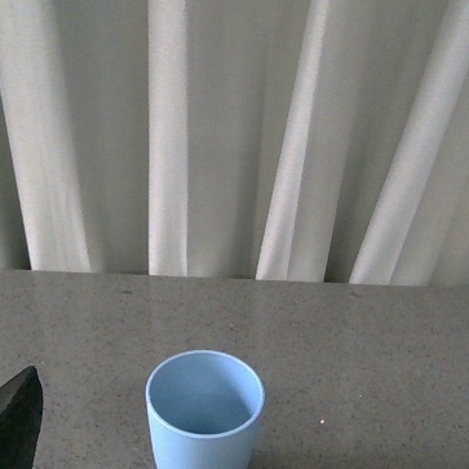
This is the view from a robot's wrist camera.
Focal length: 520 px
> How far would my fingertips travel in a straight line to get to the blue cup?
From the end effector fingertips to the blue cup it is 29.1 centimetres.
